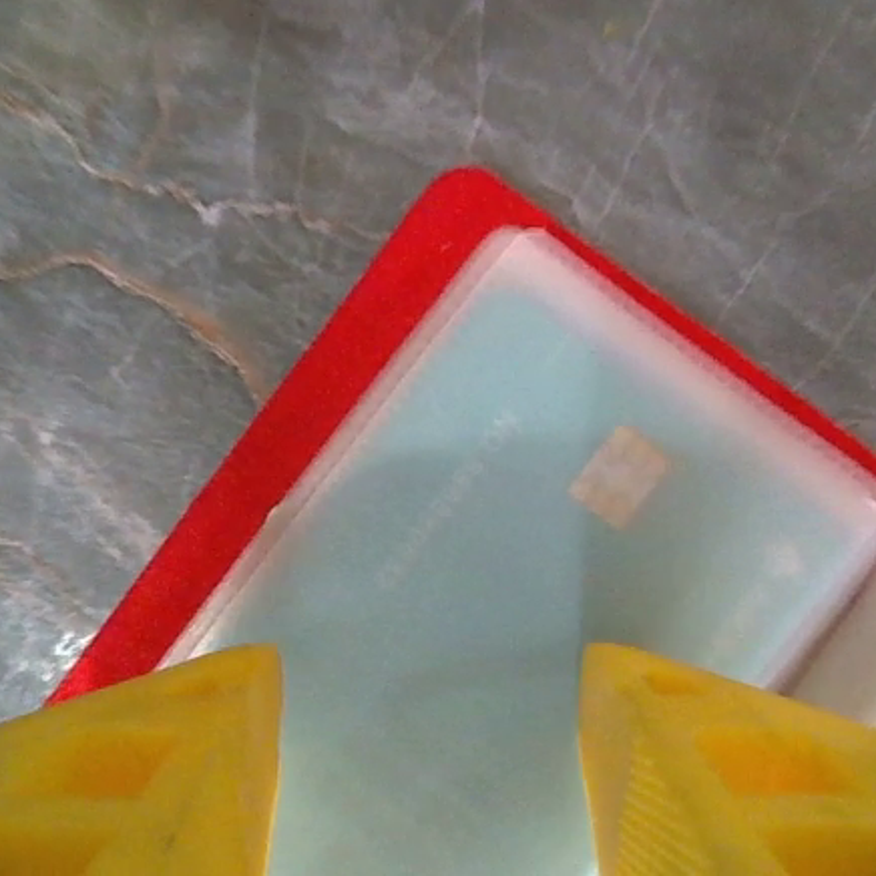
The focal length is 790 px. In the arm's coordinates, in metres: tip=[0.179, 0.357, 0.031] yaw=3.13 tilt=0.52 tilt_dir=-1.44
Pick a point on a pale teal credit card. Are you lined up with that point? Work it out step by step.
Pale teal credit card: pixel (583, 495)
Spot straight below the gripper: (436, 669)
Error right in the image ≈ 0.018 m
Error up in the image ≈ 0.022 m
Image right, in the arm's axes = (cos(yaw), sin(yaw)) = (cos(3.13), sin(3.13)) = (-1.000, 0.012)
Image up, in the arm's axes = (-sin(yaw), cos(yaw)) = (-0.012, -1.000)
Move = error right * image right + error up * image up = 0.018 * (-1.000, 0.012) + 0.022 * (-0.012, -1.000) = (-0.018, -0.022) m
Goal = tip + move = (0.179, 0.357) + (-0.018, -0.022) = (0.161, 0.335) m
Length of the move = sqrt((-0.018)^2 + (-0.022)^2) = 0.028 m
Lined up (within 0.02 m)? 0.028 >= 0.02, so no
